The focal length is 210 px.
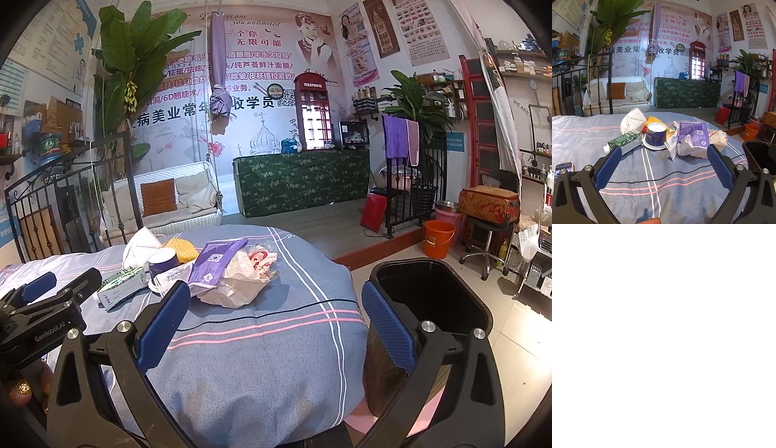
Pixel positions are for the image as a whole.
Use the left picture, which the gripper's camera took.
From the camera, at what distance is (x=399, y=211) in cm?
169.2

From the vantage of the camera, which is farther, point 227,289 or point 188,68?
point 188,68

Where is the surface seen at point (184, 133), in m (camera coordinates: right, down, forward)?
(-1.214, -1.188, 2.424)

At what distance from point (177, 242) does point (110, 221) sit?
1.64 meters

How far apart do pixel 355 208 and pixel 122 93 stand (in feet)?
9.81

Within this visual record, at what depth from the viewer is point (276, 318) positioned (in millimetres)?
268

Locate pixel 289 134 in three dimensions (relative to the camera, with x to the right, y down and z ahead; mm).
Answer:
(179, -1276, 2872)

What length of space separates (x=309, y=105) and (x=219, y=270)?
10.197 ft

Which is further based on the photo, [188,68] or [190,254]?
[188,68]

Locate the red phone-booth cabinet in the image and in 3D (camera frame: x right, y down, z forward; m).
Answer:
(315, 114), at (0.559, -1.624, 2.827)

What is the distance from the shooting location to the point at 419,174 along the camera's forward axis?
64.19 inches

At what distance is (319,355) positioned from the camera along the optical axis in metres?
0.21

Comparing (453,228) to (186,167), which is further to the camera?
(186,167)

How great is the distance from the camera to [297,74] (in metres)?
2.64

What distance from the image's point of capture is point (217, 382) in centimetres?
17.3

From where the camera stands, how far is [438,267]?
39.6 cm

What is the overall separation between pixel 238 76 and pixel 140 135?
156.4cm

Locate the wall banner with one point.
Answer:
[262,52]

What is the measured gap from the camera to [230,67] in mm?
2331
